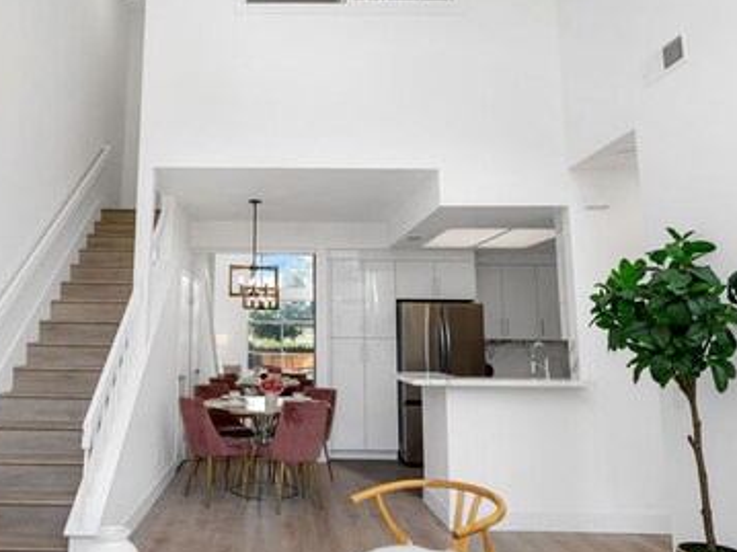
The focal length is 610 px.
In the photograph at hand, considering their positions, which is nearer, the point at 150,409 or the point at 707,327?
the point at 707,327

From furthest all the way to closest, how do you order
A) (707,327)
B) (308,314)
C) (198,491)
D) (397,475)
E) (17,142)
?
(308,314), (397,475), (198,491), (17,142), (707,327)

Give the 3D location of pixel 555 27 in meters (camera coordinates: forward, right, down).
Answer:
(5.15, 1.47, -2.02)

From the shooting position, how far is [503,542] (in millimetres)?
4492

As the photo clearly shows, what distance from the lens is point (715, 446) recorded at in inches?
139

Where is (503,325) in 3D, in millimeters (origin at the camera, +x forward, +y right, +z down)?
(8195, 1663, 614)

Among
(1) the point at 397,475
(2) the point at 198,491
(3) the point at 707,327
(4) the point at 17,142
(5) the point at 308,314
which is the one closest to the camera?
(3) the point at 707,327

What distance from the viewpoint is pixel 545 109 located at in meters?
5.06

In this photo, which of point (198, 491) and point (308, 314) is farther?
point (308, 314)

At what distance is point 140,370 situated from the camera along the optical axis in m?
4.27

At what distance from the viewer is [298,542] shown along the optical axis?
4.20 m

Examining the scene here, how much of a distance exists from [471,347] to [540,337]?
138cm

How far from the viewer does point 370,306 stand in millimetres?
7518

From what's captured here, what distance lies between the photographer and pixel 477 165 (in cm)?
495

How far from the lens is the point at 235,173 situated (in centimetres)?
491

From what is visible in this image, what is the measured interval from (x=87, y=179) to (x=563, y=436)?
499 cm

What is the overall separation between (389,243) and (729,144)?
425 centimetres

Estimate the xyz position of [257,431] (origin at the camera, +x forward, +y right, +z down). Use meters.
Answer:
(5.88, -1.10, 1.52)

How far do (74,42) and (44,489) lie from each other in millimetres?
4303

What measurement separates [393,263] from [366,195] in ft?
5.90

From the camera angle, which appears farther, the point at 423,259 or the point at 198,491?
the point at 423,259

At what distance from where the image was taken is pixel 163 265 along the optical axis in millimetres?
5107

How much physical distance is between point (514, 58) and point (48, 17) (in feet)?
13.2
